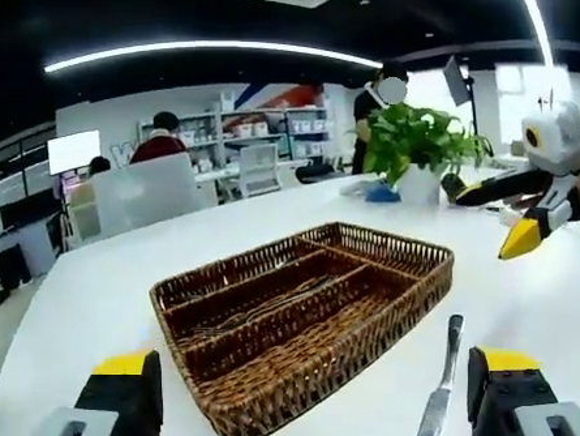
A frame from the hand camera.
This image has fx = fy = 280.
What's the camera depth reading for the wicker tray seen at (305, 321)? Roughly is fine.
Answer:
11 in from the camera.
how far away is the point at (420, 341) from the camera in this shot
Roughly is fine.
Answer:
The camera is 10 in from the point at (420, 341).
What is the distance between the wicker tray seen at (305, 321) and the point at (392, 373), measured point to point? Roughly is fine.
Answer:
Best guess: 4 in.
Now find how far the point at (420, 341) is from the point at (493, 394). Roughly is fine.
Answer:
The distance is about 9 in.
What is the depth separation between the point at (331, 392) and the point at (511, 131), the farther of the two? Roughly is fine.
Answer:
110 in more distance.
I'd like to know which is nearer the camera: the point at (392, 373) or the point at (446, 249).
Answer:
That would be the point at (392, 373).
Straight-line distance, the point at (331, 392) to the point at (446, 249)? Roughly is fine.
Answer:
Just about 10 in.
